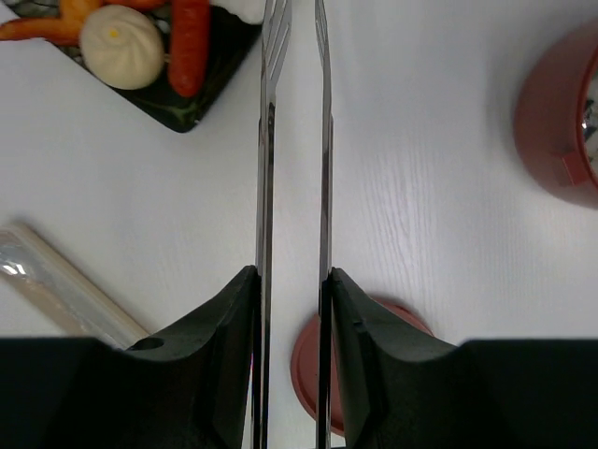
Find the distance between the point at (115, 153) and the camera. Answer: I'd say 12.9 in.
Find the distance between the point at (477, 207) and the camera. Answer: I'd say 12.4 in.
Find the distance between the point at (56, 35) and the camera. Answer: I'd say 11.1 in.
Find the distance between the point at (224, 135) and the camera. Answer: I'd say 12.5 in.
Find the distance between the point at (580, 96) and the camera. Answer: I'd say 8.2 in.
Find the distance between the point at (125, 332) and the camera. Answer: I'd say 14.0 in.
